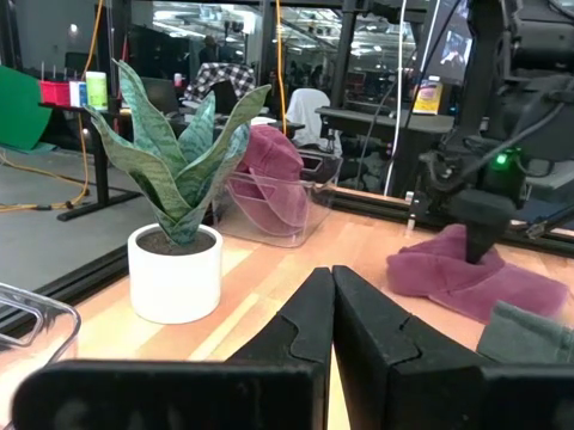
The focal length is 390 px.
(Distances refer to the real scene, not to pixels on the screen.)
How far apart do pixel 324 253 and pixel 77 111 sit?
2.334 metres

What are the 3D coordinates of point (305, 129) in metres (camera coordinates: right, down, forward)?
(0.105, -0.485, 2.206)

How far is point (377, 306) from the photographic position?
3.07 inches

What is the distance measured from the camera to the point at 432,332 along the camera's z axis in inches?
2.61

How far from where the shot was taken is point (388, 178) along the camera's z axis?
1.156 meters

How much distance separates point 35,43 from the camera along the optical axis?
4.253 m

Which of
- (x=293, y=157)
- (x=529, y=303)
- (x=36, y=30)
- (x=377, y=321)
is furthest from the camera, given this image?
(x=36, y=30)

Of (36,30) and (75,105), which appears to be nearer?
(75,105)

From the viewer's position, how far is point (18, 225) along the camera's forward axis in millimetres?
2526

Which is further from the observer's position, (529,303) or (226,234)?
(226,234)

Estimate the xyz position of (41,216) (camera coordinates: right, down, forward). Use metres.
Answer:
(-1.708, 0.013, 2.685)

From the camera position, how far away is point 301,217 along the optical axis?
572 mm

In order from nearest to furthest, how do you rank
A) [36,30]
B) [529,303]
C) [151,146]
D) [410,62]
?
[151,146] < [529,303] < [410,62] < [36,30]

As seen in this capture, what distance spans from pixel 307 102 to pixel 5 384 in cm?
215.4

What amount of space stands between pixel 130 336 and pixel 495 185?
0.424m

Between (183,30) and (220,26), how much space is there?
37.5 cm

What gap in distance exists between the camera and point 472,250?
0.468 meters

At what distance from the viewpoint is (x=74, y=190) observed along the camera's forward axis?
3234 millimetres

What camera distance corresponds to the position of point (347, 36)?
1.243 metres

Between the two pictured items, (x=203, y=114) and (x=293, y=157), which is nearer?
(x=203, y=114)

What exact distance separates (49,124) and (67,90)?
189.2cm

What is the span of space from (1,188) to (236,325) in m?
3.553

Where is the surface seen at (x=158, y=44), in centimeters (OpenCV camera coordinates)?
(-129.2, -171.1, 389.6)
